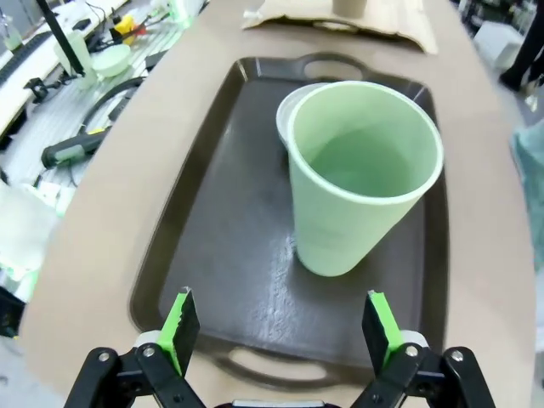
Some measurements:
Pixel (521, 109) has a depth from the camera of 1618 millimetres.
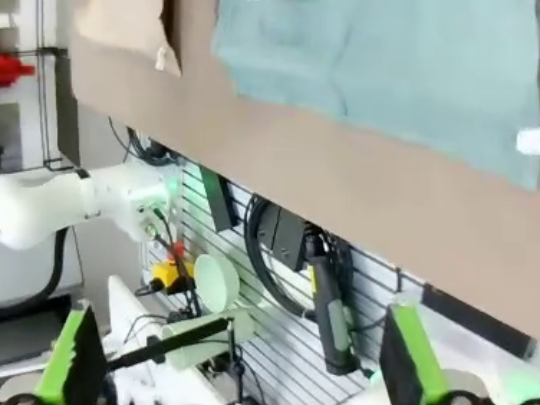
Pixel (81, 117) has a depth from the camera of 3858 millimetres.
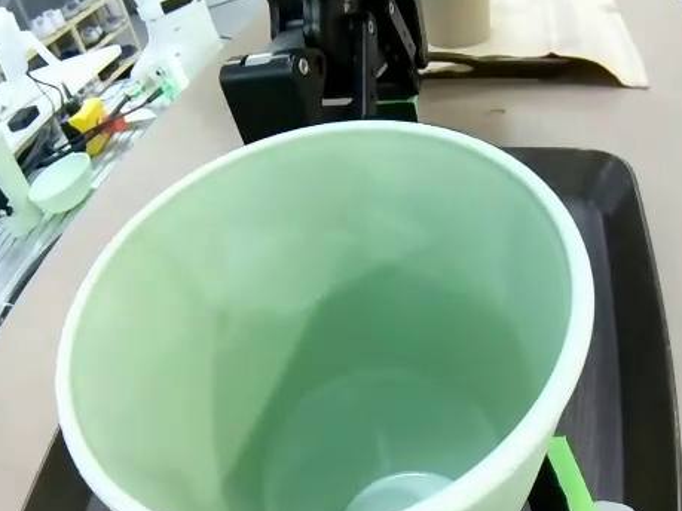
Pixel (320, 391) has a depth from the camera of 155 millimetres.
